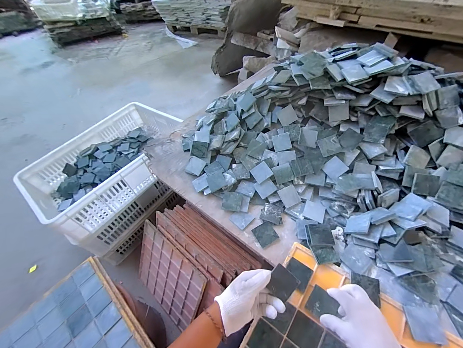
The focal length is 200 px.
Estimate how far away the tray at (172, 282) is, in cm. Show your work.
Edges: (146, 220), (181, 330)
Real size ≈ 43.4 cm
Apparent size = √((181 − 146)² + (330 − 220)²) = 115 px
Distance = focal length × real size ÷ apparent size = 200 × 43.4 ÷ 115 = 75.5 cm
